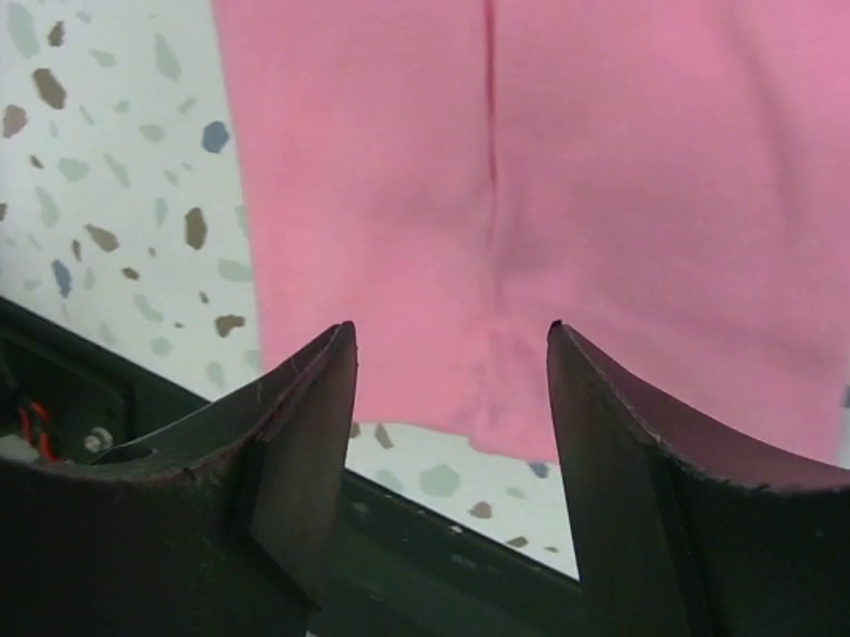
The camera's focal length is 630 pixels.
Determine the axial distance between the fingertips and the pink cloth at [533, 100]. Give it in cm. 9.6 centimetres.
